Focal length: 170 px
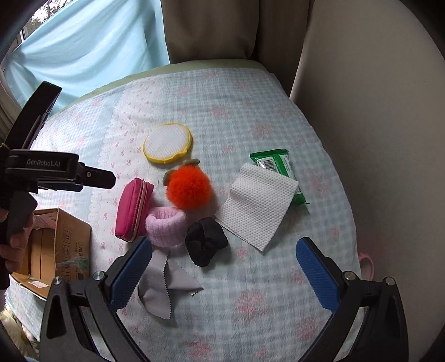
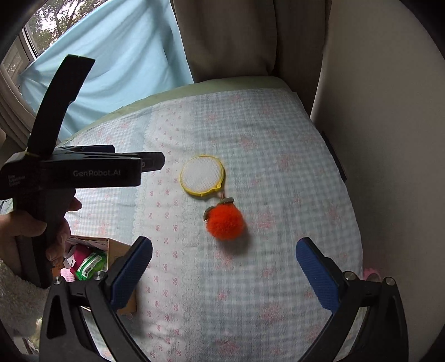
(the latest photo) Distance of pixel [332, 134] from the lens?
0.565 metres
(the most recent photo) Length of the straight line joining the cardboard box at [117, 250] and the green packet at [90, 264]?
0.124 metres
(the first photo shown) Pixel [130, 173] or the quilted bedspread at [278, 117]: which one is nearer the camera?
pixel [130, 173]
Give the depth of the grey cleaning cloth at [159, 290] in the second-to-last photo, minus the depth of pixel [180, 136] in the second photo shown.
-0.269 metres
